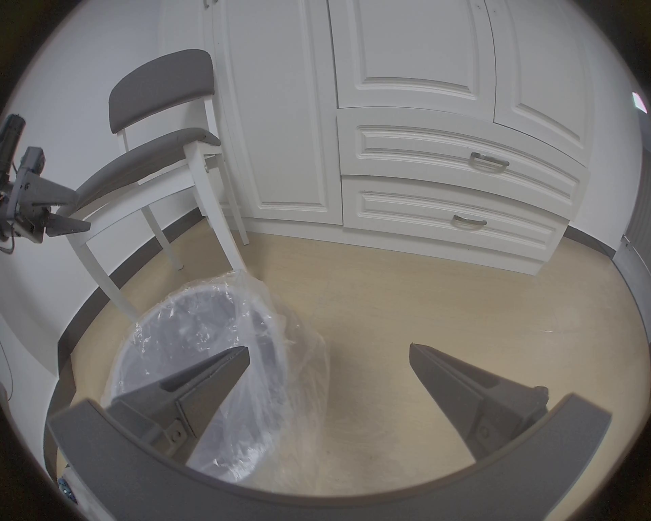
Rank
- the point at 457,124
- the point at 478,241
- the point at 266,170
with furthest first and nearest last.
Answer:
the point at 266,170 → the point at 478,241 → the point at 457,124

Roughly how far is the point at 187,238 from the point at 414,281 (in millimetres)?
1138

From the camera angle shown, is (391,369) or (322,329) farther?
(322,329)

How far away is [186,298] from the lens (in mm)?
194

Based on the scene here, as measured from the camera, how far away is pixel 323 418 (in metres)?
0.26

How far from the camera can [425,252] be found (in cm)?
56.3

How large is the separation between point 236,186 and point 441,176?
2.372 ft

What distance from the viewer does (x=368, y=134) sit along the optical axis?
0.38 meters

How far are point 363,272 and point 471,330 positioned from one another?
0.35 m

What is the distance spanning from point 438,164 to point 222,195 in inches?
32.55

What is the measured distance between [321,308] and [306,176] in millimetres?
403

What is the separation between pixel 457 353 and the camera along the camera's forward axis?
312mm

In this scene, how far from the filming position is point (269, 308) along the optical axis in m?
0.18

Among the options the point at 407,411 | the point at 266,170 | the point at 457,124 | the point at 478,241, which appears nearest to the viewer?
the point at 407,411

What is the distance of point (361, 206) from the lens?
53.3cm

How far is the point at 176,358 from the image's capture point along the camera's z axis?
6.96 inches

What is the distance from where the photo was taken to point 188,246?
2.574 ft

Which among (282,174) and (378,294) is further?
(282,174)

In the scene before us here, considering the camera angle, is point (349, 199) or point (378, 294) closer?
point (378, 294)

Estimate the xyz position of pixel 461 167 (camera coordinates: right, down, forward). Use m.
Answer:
(0.346, -0.237, 0.343)

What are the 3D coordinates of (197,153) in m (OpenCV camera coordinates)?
(-0.206, -0.172, 0.216)

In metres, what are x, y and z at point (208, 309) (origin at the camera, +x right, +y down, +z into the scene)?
(-0.151, 0.063, 0.196)

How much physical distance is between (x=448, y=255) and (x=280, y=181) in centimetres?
63.5
